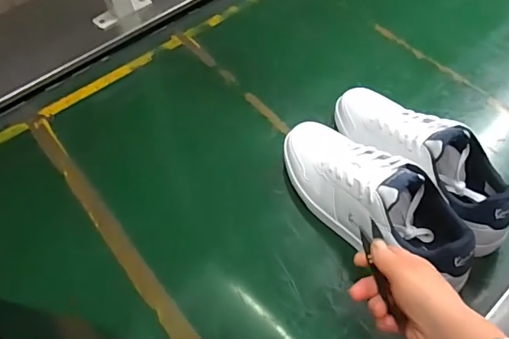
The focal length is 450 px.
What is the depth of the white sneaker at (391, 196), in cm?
56.8
